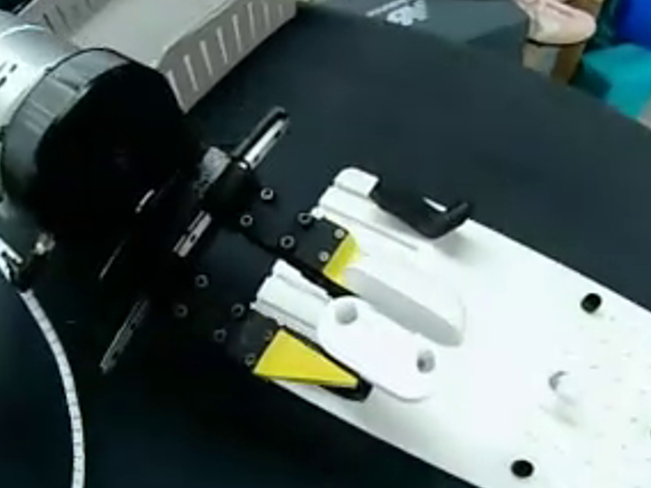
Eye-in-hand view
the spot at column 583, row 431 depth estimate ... 24.9 centimeters
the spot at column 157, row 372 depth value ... 31.7 centimeters
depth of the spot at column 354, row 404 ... 28.1 centimeters
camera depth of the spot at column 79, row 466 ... 29.1 centimeters
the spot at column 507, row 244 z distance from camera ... 31.6 centimeters
